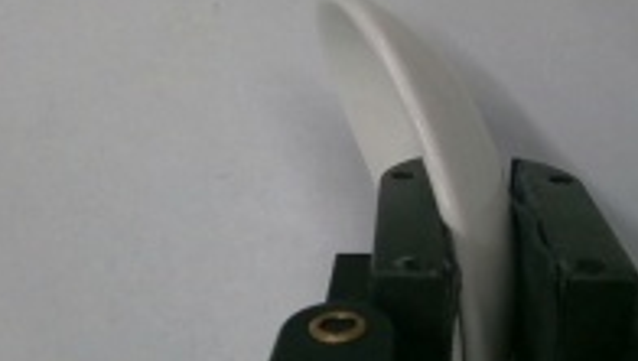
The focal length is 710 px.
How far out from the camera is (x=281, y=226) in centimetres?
12.6

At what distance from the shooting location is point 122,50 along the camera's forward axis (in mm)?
145

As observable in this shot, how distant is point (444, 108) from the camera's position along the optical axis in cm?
9.8

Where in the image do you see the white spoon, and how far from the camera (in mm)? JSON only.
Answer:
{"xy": [415, 108], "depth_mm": 97}

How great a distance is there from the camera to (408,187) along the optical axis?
0.312 feet

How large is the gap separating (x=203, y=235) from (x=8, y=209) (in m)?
0.039

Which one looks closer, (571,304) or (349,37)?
(571,304)

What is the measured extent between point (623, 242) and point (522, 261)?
0.112 feet

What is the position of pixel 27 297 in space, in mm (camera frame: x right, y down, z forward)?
(-51, 21, 133)

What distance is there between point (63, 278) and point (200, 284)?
26 mm

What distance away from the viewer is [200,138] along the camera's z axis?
0.135m

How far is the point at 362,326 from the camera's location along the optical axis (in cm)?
7.1

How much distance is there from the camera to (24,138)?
14.4cm

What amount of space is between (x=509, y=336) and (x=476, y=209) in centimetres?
1.7

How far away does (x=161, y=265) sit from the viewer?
0.422 ft

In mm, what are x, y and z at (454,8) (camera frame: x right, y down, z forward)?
(26, -33, 131)

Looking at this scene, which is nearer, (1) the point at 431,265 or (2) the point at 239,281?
(1) the point at 431,265

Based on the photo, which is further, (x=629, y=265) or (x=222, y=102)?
(x=222, y=102)
